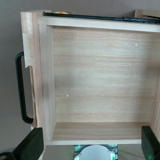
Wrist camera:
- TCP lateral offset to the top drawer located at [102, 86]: Right by 0.4 inches.
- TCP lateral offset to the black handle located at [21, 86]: Left by 6.3 inches.
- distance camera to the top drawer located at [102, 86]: 16.8 inches.
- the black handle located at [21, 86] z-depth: 13.8 inches.
